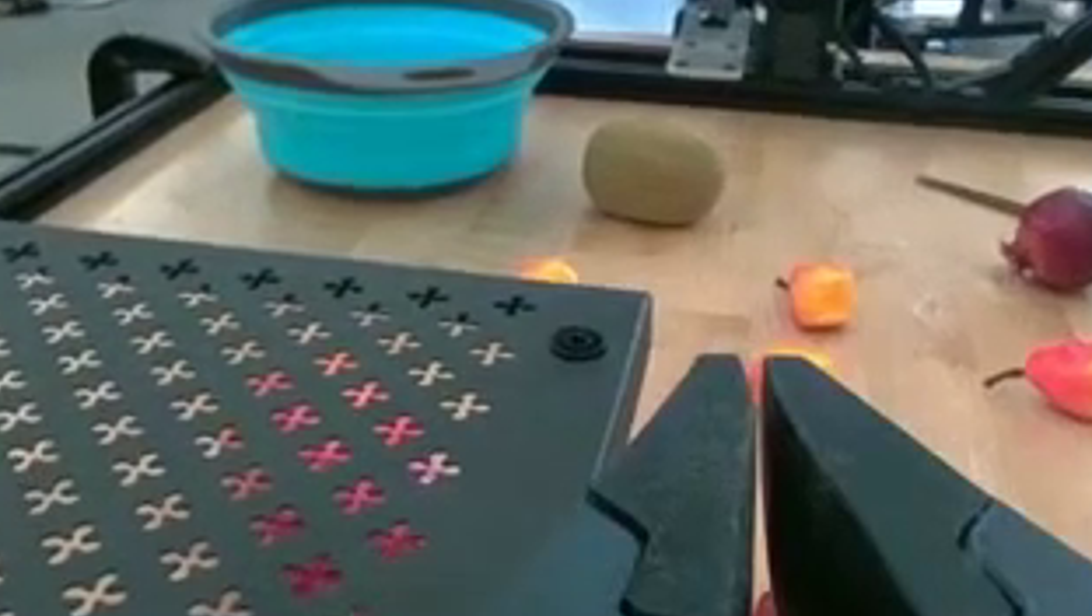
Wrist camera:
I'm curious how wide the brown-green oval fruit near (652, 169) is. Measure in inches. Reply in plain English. The brown-green oval fruit near (652, 169) has a width of 2.7 in.
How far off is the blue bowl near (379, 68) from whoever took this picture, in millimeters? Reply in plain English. The camera sees the blue bowl near (379, 68) at a depth of 553 mm.
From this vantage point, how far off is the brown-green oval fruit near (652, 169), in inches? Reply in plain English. The z-distance from the camera to the brown-green oval fruit near (652, 169) is 22.0 in.
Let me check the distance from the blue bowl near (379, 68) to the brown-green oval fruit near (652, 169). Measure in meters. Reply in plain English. The distance separating the blue bowl near (379, 68) and the brown-green oval fruit near (652, 169) is roughly 0.142 m.
